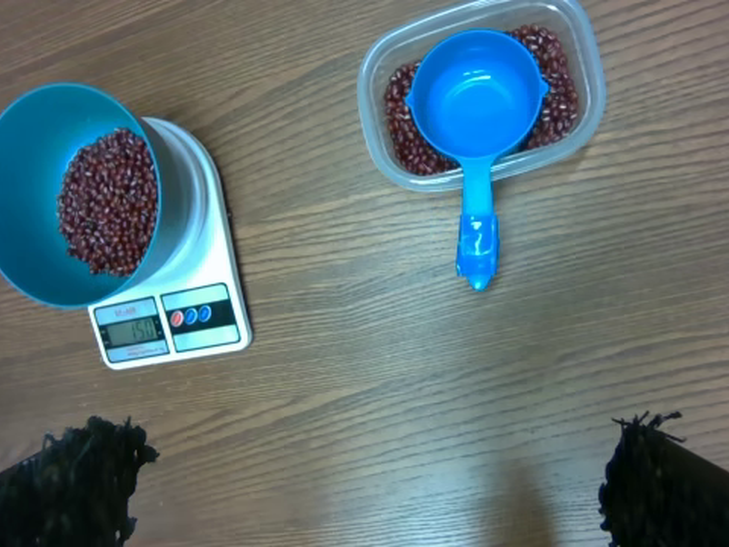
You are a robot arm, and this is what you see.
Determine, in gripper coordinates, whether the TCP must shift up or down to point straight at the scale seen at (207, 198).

To aim directly at the scale seen at (207, 198), the end effector must shift, in its own frame, down.

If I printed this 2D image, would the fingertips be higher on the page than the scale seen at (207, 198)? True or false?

False.

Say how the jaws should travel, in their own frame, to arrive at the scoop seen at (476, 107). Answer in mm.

In the gripper's frame, the offset from the fingertips to the scoop seen at (476, 107) is 72 mm to the right, 30 mm up and 318 mm forward.

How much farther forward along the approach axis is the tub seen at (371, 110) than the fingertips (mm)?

The tub seen at (371, 110): 291 mm.

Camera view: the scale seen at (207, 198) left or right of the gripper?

From what I can see, left.

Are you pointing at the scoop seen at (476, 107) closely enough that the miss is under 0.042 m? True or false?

false

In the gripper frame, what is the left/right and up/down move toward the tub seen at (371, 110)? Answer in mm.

The sideways and vertical offset from the gripper's axis to the tub seen at (371, 110) is 6 mm to the left and 30 mm up.

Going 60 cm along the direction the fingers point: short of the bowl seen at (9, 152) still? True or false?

false

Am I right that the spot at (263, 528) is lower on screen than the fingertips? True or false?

True.

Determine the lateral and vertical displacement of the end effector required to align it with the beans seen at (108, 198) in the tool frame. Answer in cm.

To line the gripper up with the beans seen at (108, 198) in its own frame, it should move 22.5 cm to the left and 4.3 cm down.

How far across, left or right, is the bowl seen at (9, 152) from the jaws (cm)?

That's 29.8 cm to the left.

